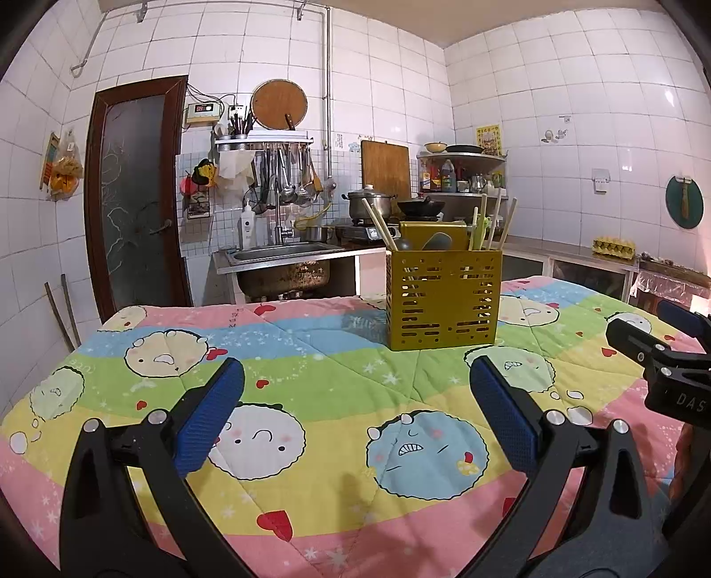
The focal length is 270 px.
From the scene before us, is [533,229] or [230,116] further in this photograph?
[533,229]

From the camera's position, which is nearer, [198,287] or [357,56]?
[198,287]

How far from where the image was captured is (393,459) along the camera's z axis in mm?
177

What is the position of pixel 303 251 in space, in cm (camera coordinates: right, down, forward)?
(-25.0, -15.2, 131.4)

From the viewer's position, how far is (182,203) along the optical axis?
4.200ft

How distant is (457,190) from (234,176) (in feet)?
5.418

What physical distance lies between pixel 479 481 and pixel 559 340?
0.275 metres

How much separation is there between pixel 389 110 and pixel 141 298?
2.177 meters

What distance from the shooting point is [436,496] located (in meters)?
0.137

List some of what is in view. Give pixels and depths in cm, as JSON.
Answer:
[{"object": "mustard-yellow slotted utensil caddy", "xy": [443, 299], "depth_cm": 33.6}, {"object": "cartoon quilt", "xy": [311, 378], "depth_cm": 28.9}, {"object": "dark door", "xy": [133, 200], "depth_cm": 112.9}]

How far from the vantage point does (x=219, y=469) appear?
156 mm

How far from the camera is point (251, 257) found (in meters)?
1.218

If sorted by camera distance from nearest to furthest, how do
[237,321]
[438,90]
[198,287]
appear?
[237,321] < [198,287] < [438,90]

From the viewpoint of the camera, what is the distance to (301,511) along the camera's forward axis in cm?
13.1

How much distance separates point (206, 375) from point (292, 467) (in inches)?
6.78

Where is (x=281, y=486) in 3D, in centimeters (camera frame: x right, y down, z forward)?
(-5.2, 14.4, 15.0)

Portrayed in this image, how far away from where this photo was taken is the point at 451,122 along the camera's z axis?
86.05 inches

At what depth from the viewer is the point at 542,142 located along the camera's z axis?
1532 mm
